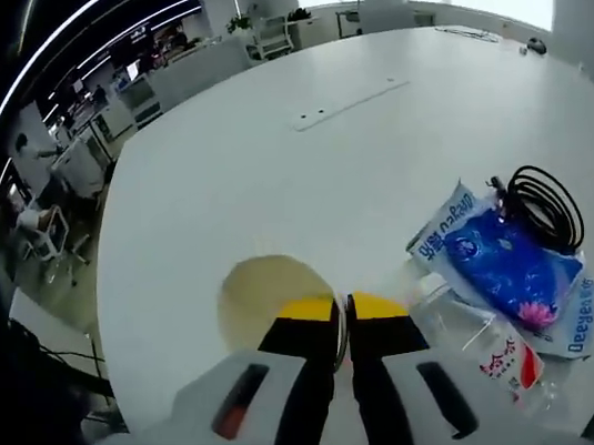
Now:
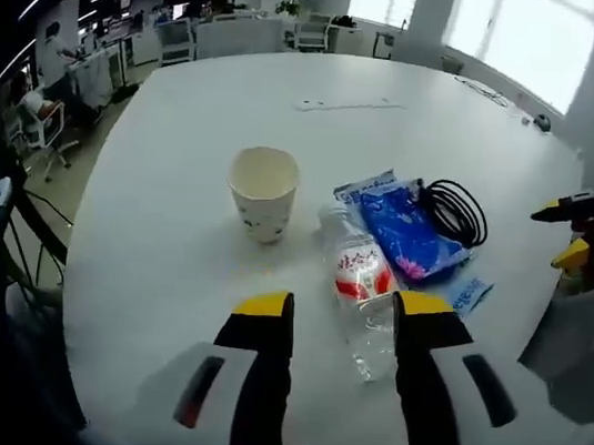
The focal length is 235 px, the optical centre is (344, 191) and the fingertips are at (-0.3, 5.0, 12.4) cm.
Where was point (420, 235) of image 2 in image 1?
[527, 261]
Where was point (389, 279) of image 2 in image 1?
[532, 358]
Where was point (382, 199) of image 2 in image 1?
[469, 231]
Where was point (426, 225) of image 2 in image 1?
[526, 241]
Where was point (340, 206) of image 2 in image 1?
[439, 280]
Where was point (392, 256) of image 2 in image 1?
[513, 312]
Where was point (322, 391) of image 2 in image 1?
out of view
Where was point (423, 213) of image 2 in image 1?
[517, 226]
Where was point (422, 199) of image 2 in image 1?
[509, 206]
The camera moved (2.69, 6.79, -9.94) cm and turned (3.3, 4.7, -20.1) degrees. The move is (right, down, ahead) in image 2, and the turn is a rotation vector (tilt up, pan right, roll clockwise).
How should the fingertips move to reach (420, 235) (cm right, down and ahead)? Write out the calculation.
Match in image 1: (527, 261)
Lens distortion: too large to triangulate
Depth by eye ≈ 25.5 cm
Right of the camera ≈ 8.6 cm
Down from the camera ≈ 5.1 cm
From the fingertips = (right, down, depth) - fingertips = (8.6, 5.1, 25.5) - (-0.3, 5.0, 12.4) = (8.9, 0.1, 13.1) cm
Would closing now pinch that exact spot? no
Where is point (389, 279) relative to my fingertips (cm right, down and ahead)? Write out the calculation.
Match in image 1: (532, 358)
Lens distortion: too large to triangulate
Depth by eye ≈ 17.4 cm
Right of the camera ≈ 3.5 cm
Down from the camera ≈ 6.9 cm
From the fingertips = (right, down, depth) - fingertips = (3.5, 6.9, 17.4) - (-0.3, 5.0, 12.4) = (3.8, 1.9, 5.0) cm
Would closing now pinch that exact spot? no
